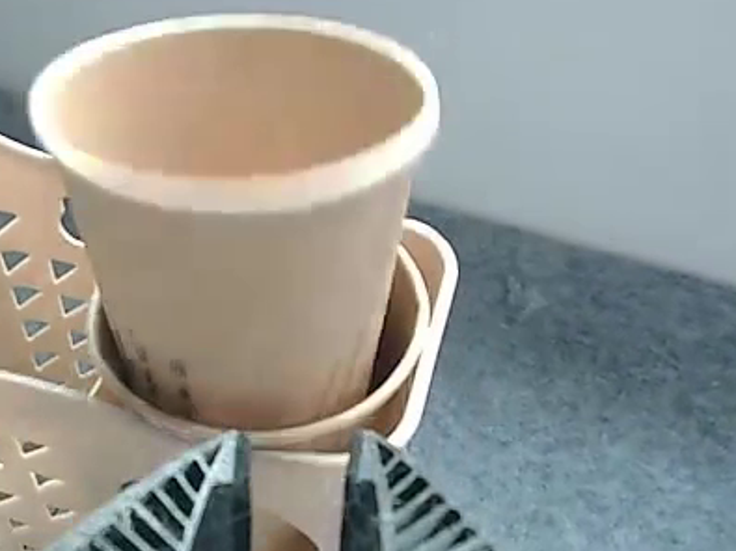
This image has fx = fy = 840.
[request] between the plain pale wall seen at (x=654, y=21) and pixel (x=729, y=274) which is further from camera
[reply] Pixel (x=729, y=274) is the farther one.
[request] Estimate depth: pixel (x=599, y=144). I need it in cm. A rough figure will do.
[reply] It's about 41 centimeters away.
[request] For this image, is the camera closer to pixel (x=291, y=362) or not, when compared with pixel (x=500, y=25)? Write 1 for yes and 0 for no.
[reply] 1
[request] If I drew a straight line from the plain pale wall seen at (x=654, y=21) to pixel (x=599, y=144), how long would it be? I need it in cm. A rough figure will do.
[reply] Around 6 centimeters, point to point.
[request] From this vantage point, how far off is pixel (x=10, y=4)? I need it in cm. A rough figure will do.
[reply] I'd estimate 47 centimeters.
[request] Find the distance between pixel (x=330, y=10) and the camera. I need it in cm. A rough figure will do.
[reply] It's 41 centimeters away.
